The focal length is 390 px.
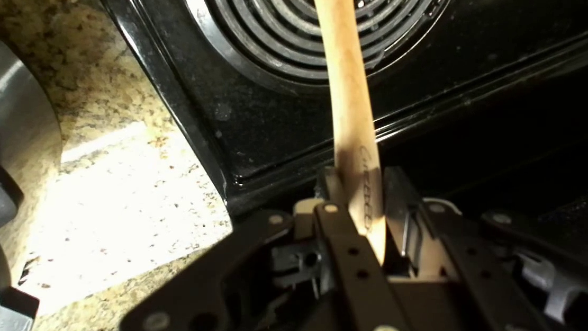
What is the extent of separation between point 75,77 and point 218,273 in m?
0.307

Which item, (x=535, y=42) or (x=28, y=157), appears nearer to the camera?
(x=28, y=157)

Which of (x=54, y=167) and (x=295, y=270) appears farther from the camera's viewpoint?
(x=54, y=167)

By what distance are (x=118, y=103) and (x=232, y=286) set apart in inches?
12.19

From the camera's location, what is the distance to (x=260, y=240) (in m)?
0.110

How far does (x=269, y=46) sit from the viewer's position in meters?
0.292

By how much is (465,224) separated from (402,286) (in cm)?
3.8

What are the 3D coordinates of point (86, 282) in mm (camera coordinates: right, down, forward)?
(-251, 141, 474)

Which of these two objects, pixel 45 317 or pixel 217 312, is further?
pixel 45 317

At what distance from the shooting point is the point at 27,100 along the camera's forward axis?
26.8 centimetres

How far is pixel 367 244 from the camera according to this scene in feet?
0.335

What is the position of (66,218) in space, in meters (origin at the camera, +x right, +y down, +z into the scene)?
(-0.241, 0.057, 0.414)

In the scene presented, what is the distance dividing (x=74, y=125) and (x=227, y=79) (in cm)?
15.9

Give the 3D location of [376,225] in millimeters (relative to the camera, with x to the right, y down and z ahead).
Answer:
(34, 25, 164)

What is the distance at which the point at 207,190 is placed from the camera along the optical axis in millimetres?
442

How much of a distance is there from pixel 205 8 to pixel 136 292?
1.157ft

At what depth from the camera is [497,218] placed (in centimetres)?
12.1

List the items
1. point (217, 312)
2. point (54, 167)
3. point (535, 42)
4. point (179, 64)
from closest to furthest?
1. point (217, 312)
2. point (179, 64)
3. point (54, 167)
4. point (535, 42)

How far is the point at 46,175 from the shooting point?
0.972 ft

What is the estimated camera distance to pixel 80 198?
15.90 inches

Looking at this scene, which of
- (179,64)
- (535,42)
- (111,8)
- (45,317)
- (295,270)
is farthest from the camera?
(45,317)

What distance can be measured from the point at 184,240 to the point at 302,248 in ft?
1.272

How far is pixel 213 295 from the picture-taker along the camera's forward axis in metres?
0.090
